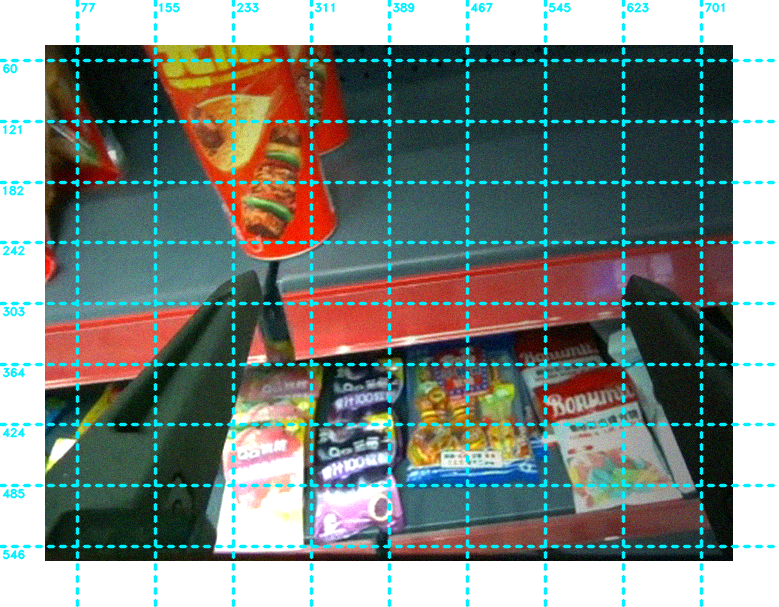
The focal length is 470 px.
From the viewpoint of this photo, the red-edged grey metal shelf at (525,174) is 0.315m away.
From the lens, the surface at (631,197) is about 0.279m away.
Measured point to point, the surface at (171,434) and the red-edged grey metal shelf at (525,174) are 0.291m apart.
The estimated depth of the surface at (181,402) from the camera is 0.084m.
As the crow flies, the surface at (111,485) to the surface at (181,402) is 0.018m.
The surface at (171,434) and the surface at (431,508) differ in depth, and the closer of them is the surface at (171,434).
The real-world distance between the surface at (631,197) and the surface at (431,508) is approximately 0.421m.
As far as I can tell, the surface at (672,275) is 0.249m from the camera.
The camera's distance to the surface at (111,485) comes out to 0.068m.
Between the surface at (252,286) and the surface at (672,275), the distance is 0.230m.
